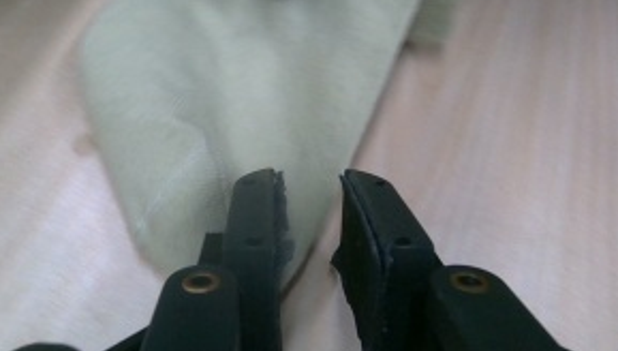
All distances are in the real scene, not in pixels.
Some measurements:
| the spot at pixel (582, 185) / the spot at pixel (349, 3) distance | 88 mm |
| camera-to-spot at pixel (385, 140) distance | 132 mm |
| camera range to the spot at pixel (159, 302) | 61 mm |
| the spot at pixel (576, 262) depth (from camera) | 133 mm |
